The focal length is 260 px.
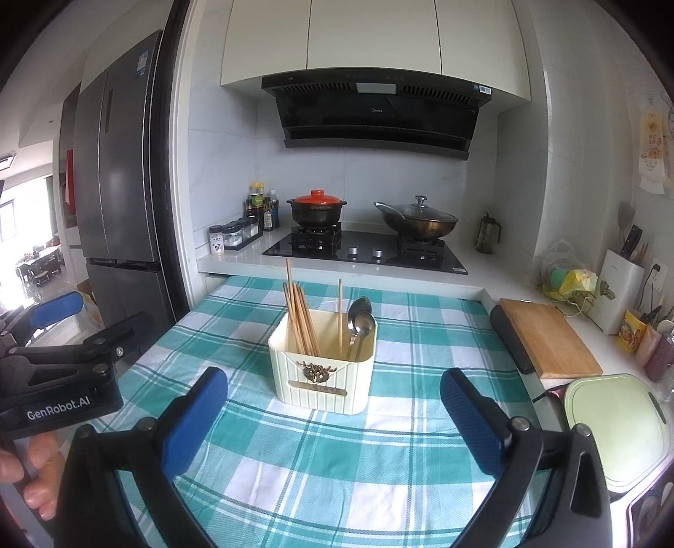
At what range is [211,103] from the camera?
0.74 m

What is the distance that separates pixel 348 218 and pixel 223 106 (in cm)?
83.8

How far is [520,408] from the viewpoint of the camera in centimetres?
37.6

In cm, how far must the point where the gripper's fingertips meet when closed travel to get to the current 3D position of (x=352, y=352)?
32.1

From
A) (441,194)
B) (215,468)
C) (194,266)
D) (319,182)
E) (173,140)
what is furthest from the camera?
(319,182)

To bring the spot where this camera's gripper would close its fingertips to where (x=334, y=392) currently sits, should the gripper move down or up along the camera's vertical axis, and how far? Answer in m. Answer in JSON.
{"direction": "down", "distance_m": 0.121}

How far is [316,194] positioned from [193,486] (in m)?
1.03

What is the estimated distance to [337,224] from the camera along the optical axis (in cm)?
111.7

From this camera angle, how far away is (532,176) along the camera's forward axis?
69.1cm

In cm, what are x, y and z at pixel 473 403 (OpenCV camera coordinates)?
(5.7, 4.5, 8.6)

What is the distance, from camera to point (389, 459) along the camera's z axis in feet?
1.07

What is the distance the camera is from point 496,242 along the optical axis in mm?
1045

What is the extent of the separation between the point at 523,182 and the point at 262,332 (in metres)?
1.09

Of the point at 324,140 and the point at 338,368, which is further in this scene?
the point at 324,140

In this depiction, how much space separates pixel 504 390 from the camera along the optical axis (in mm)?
425

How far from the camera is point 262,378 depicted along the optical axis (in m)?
0.47

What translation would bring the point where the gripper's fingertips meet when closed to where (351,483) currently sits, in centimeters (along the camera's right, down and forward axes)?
(2.6, 23.2, 16.1)

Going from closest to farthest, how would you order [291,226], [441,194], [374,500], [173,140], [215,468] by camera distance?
1. [374,500]
2. [215,468]
3. [173,140]
4. [441,194]
5. [291,226]

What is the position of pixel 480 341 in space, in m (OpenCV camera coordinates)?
(0.379, 0.128, 0.579)

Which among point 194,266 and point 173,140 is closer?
point 173,140

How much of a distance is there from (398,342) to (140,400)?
1.915ft

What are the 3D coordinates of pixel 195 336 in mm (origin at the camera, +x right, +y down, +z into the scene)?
(-344, 111, 577)

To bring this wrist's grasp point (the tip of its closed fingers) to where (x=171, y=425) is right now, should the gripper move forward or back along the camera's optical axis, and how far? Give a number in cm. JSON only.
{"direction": "back", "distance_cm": 5.9}

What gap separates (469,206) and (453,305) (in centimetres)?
70.9

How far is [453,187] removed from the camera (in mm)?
1128

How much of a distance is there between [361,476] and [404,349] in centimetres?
32.0

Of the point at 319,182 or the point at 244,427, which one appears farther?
the point at 319,182
